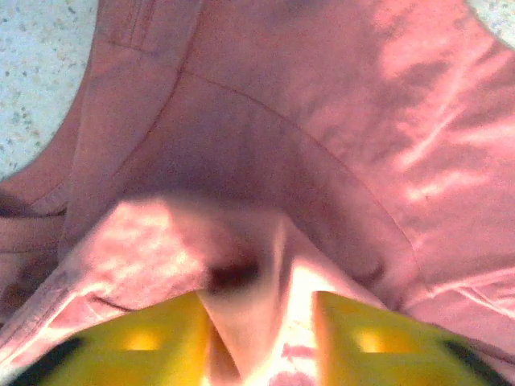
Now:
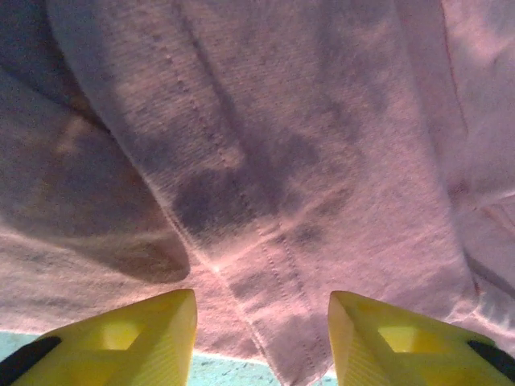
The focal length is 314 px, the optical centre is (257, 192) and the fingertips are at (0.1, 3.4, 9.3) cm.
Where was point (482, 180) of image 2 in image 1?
[434, 274]
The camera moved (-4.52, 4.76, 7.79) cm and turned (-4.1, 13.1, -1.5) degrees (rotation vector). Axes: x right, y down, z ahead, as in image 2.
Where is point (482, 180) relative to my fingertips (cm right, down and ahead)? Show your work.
In image 1: (434, 274)
Lens distortion: small
With the camera's turn undone = (434, 274) rotated by (4.1, -13.1, 1.5) degrees = (345, 247)
Parallax in x = 345 - 482 = -137 px
Pixels from centre = 345 - 257 = 88 px
Depth = (focal length * move right - pixels from centre * move ahead) / parallax = (314 * (-4.52) - 88 * 7.79) / (-137) = (-1419.28 - 685.52) / (-137) = -2104.8 / (-137) = 15.4 cm
Right of the camera: about 11.2 cm
Down from the camera: about -0.6 cm
Offset = (right, down, depth) - fingertips = (11.2, -0.6, 15.4) - (0.1, 3.4, 9.3) = (11.1, -4.0, 6.1) cm
Between the fingers? no
